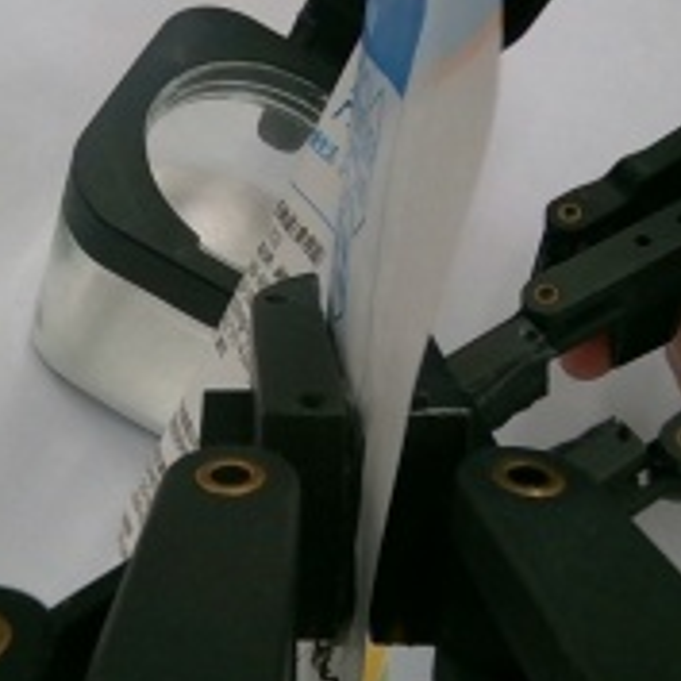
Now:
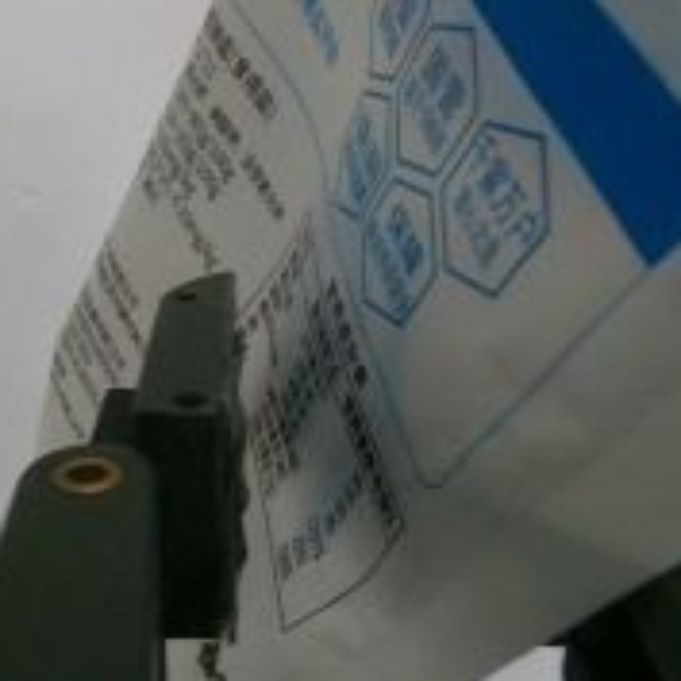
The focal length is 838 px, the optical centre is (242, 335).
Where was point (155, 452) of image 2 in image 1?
on the gripper
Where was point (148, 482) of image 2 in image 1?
on the gripper
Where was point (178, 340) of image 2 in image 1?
on the gripper
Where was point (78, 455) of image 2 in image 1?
on the gripper
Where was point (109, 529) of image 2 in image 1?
on the gripper
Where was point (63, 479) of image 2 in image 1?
on the gripper
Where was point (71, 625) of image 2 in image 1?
on the gripper
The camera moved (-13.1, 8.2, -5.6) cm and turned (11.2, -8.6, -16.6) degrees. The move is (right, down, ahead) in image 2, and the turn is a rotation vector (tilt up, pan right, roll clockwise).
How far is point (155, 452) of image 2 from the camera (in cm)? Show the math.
In image 1: it moves with the camera, so can't triangulate
Estimated depth ≈ 8.0 cm
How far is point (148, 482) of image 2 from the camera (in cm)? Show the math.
In image 1: it moves with the camera, so can't triangulate
Estimated depth ≈ 7.0 cm
